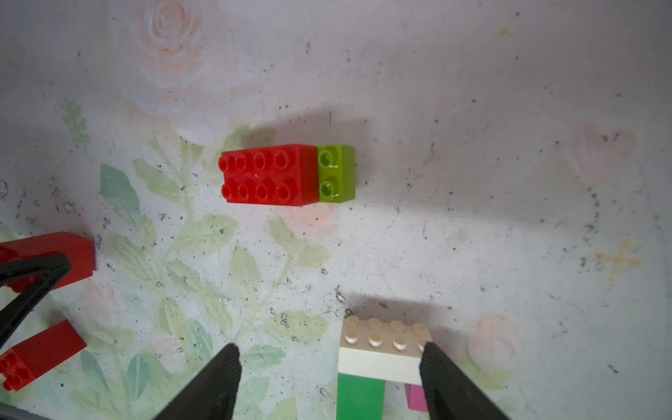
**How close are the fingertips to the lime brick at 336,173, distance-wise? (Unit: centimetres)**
Around 8.6 centimetres.

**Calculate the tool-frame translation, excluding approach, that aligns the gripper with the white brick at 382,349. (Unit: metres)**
0.033 metres to the right, 0.050 metres down.

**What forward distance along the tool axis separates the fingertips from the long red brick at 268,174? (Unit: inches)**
Around 2.8 inches.

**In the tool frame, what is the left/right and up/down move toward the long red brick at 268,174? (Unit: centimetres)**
3.7 centimetres to the left, 4.8 centimetres up.

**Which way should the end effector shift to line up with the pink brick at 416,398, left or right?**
Right.

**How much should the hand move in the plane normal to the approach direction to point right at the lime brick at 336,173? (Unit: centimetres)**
0.3 centimetres to the right, 4.9 centimetres up.

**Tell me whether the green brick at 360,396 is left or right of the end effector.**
Right.

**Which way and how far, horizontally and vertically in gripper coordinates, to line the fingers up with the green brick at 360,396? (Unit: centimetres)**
2.0 centimetres to the right, 8.3 centimetres down.

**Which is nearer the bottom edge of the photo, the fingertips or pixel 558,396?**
Pixel 558,396.

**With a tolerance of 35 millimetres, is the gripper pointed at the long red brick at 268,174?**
No.

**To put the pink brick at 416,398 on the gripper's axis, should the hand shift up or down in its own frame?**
Down.

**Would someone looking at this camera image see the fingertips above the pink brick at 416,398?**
Yes.

